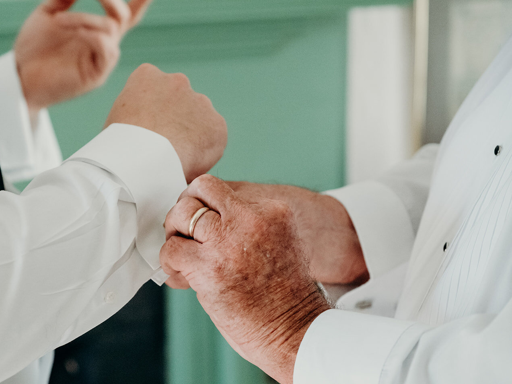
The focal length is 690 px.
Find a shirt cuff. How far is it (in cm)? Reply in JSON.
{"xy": [140, 177], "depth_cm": 39.5}
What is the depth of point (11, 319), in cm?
35.5
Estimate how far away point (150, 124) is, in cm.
42.0
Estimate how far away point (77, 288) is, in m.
0.378
